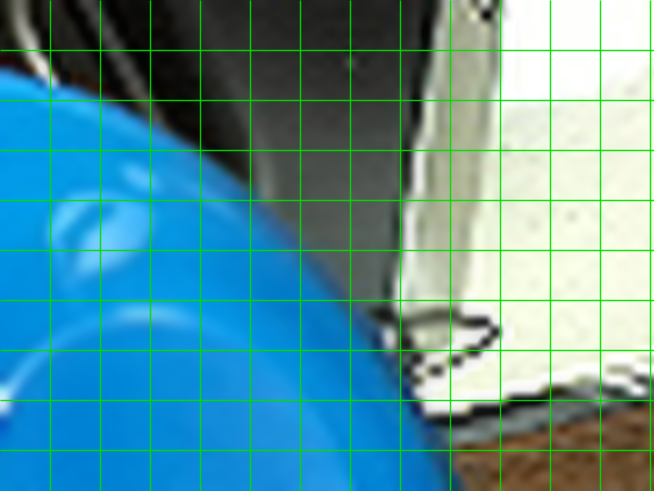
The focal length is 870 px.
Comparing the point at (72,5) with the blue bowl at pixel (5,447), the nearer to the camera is the blue bowl at pixel (5,447).
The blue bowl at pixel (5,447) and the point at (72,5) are thirty centimetres apart.
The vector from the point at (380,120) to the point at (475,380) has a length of forty-six centimetres.
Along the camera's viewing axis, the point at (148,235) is fifteen centimetres out.
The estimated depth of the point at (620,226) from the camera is seventy-four centimetres.
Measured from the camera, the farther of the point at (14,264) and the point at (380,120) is the point at (380,120).
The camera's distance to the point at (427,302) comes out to fifty-one centimetres.
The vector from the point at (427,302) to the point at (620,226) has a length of thirty-one centimetres.
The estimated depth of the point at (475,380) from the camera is eighty-three centimetres.
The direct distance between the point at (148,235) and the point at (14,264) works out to three centimetres.
